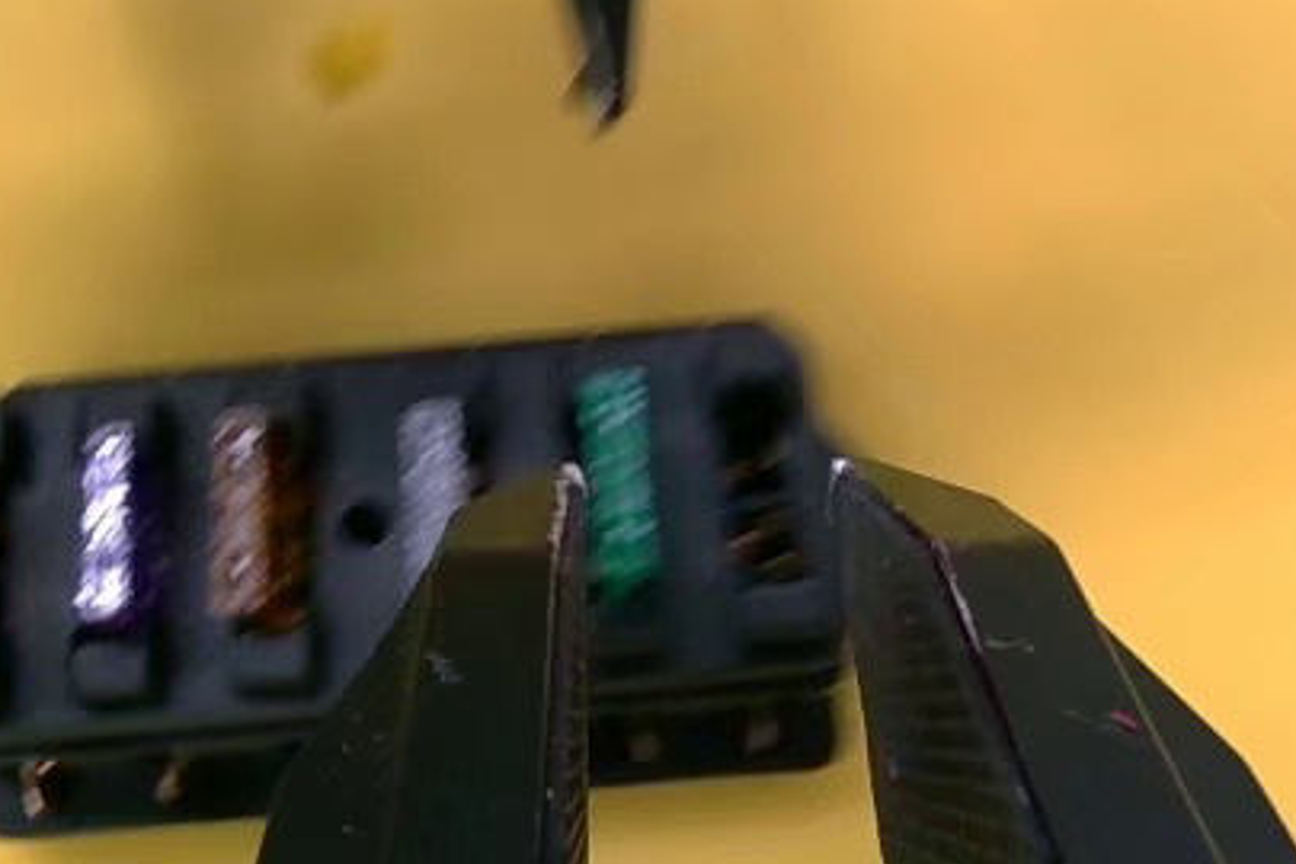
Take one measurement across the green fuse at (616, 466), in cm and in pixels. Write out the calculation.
Physical span ≈ 2.1 cm
Edge pixels: (609, 373), (627, 593)
Span in pixels = √((627 - 609)² + (593 - 373)²) = 221 px
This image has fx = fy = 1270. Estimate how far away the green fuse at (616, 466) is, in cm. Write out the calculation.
Depth = focal length × physical span / span in pixels = 1270 × 2.1 / 221 = 12.1 cm
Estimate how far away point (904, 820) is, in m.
0.081
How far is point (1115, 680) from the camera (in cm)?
6.7
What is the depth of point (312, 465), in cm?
12.3
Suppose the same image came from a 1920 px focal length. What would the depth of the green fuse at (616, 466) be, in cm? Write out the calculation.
Depth = focal length × physical span / span in pixels = 1920 × 2.1 / 221 = 18.2 cm
